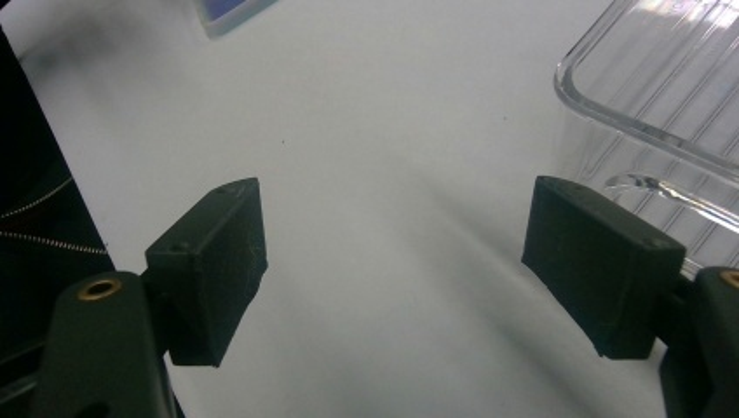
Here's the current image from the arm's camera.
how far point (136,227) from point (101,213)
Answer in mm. 35
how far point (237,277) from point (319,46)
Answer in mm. 178
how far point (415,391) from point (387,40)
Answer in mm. 175
